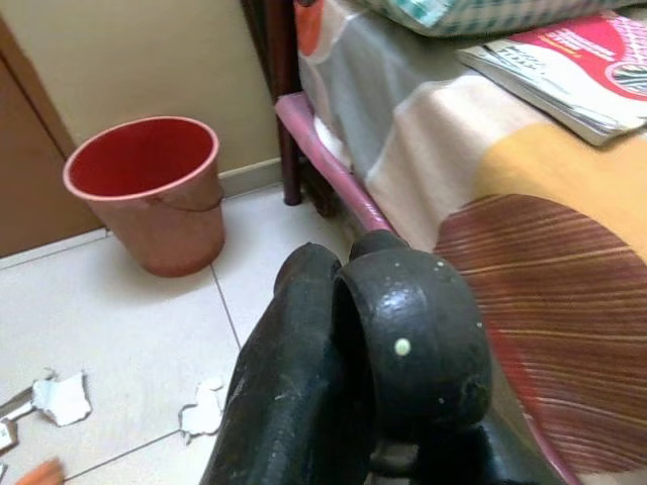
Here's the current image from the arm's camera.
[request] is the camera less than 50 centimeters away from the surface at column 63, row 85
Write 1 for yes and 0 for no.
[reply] 0
